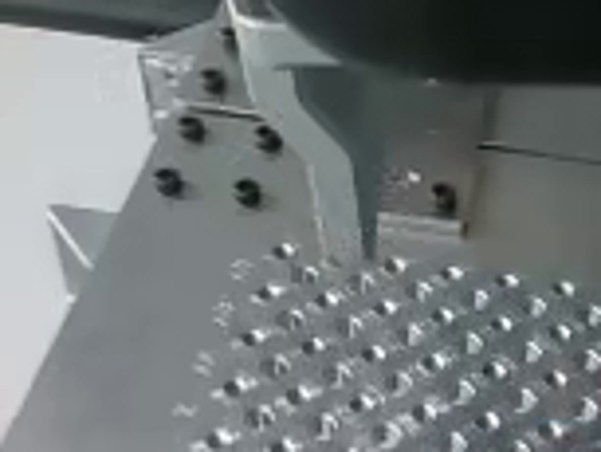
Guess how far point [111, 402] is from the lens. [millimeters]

388mm

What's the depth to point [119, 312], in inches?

16in

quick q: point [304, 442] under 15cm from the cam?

no

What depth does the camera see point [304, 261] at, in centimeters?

43cm

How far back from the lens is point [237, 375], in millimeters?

393mm

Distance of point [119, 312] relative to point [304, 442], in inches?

3in

